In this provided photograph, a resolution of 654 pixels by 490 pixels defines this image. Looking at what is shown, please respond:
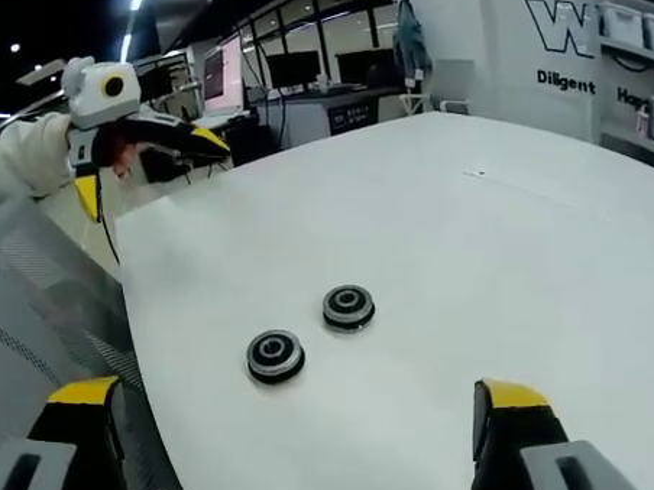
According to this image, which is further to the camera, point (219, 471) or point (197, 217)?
point (197, 217)

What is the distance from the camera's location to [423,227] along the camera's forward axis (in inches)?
14.75

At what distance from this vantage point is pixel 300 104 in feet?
7.400

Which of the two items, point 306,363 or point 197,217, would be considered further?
point 197,217

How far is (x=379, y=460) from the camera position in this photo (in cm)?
15.3

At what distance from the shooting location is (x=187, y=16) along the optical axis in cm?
58.8

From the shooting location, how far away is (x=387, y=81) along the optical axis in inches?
92.15

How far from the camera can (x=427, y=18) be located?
1879mm

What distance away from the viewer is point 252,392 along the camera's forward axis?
0.206 metres

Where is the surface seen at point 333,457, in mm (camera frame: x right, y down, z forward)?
(8, 132, 158)

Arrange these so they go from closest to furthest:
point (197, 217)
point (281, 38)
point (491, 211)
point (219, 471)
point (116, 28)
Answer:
point (219, 471), point (491, 211), point (197, 217), point (116, 28), point (281, 38)

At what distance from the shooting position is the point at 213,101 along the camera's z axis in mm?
875

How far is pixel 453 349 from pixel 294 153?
0.647 metres

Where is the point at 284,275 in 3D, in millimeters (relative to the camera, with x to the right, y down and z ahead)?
(-46, 33, 327)

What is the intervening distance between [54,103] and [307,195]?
5.710m

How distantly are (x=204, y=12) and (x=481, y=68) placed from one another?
205.3 cm

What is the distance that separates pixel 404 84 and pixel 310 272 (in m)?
2.545

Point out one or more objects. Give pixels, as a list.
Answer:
- wall lettering [563, 45]
